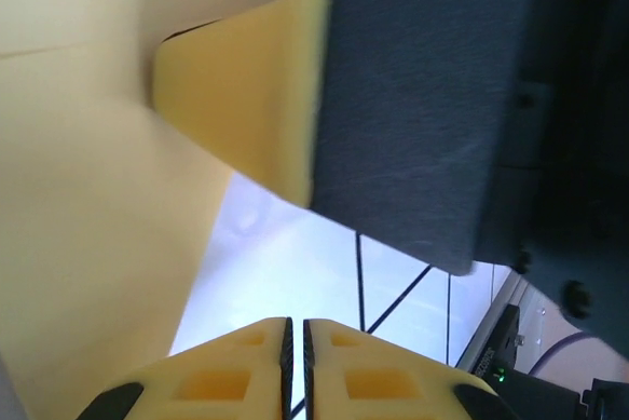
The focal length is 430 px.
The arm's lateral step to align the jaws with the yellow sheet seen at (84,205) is 4 cm to the left.
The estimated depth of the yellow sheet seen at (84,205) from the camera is 8 cm.
